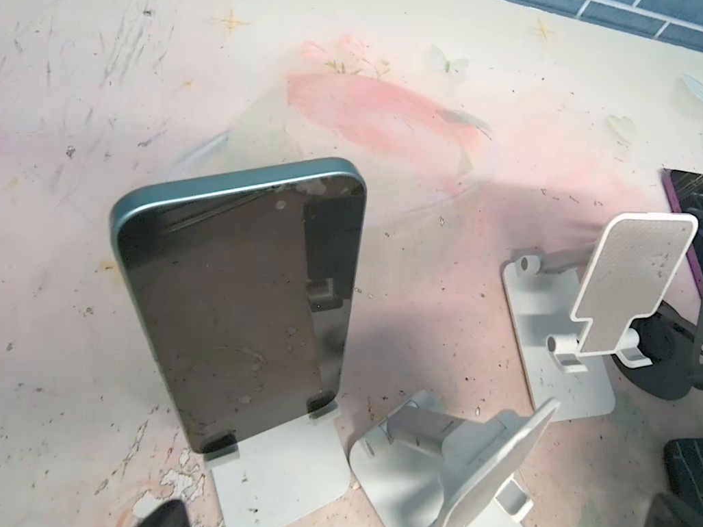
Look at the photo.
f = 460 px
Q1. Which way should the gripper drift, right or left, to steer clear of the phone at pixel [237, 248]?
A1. Right

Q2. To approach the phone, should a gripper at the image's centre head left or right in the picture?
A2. Left

